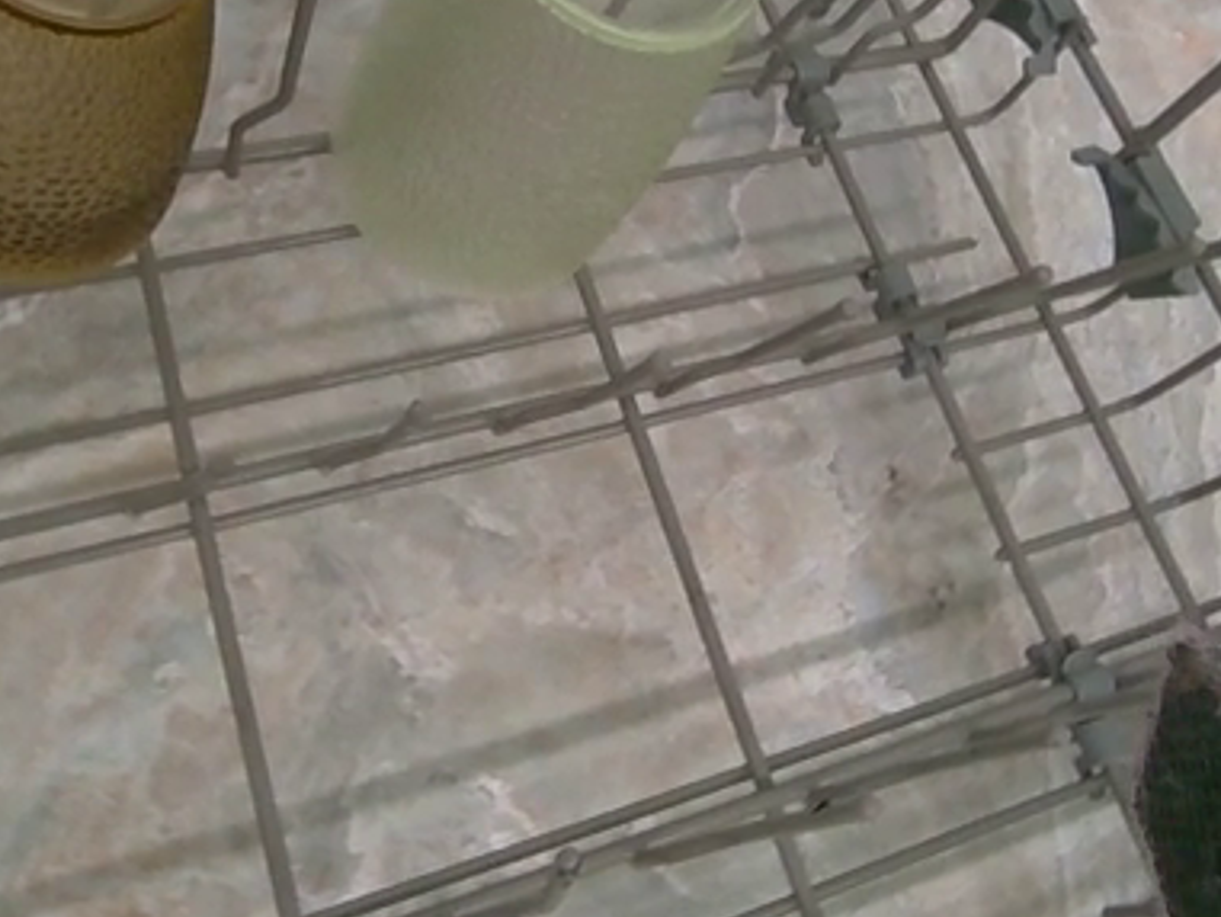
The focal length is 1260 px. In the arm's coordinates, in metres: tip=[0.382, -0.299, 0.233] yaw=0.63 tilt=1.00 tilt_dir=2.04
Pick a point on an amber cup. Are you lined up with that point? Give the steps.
Amber cup: at (24, 46)
Going straight down, the gripper lands at: (315, 889)
Error right in the image ≈ -0.070 m
Error up in the image ≈ 0.121 m
Image right, in the arm's axes = (cos(yaw), sin(yaw)) = (cos(0.63), sin(0.63)) = (0.808, 0.589)
Image up, in the arm's axes = (-sin(yaw), cos(yaw)) = (-0.589, 0.808)
Move = error right · image right + error up · image up = -0.070 · (0.808, 0.589) + 0.121 · (-0.589, 0.808) = (-0.128, 0.057) m
Target = tip + move = (0.382, -0.299) + (-0.128, 0.057) = (0.254, -0.242) m
Distance to move = √((-0.128)² + 0.057²) = 0.140 m
Lined up (within 0.02 m)? 0.140 ≥ 0.02, so no
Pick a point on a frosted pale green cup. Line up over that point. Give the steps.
Frosted pale green cup: at (552, 30)
Going straight down, the gripper lands at: (315, 889)
Error right in the image ≈ 0.021 m
Error up in the image ≈ 0.133 m
Image right, in the arm's axes = (cos(yaw), sin(yaw)) = (cos(0.63), sin(0.63)) = (0.808, 0.589)
Image up, in the arm's axes = (-sin(yaw), cos(yaw)) = (-0.589, 0.808)
Move = error right · image right + error up · image up = 0.021 · (0.808, 0.589) + 0.133 · (-0.589, 0.808) = (-0.061, 0.120) m
Target = tip + move = (0.382, -0.299) + (-0.061, 0.120) = (0.321, -0.179) m
Distance to move = √((-0.061)² + 0.120²) = 0.135 m
Lined up to begin with (within 0.02 m)? 0.135 ≥ 0.02, so no
